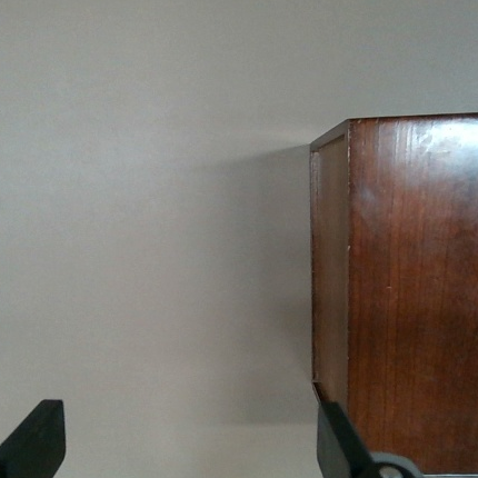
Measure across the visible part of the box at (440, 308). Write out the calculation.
Actual size ≈ 33.9 cm
Edge pixels: (440, 116), (440, 472)
Size in the image = 472 - 116 = 356 px
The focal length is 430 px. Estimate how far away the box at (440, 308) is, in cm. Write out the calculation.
Distance = focal length * actual size / size in the image = 430 * 33.9 / 356 = 40.9 cm
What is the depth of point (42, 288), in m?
0.638
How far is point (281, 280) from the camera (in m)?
0.615
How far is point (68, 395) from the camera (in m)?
0.663
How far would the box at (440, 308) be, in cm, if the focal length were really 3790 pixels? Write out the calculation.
Distance = focal length * actual size / size in the image = 3790 * 33.9 / 356 = 360.9 cm
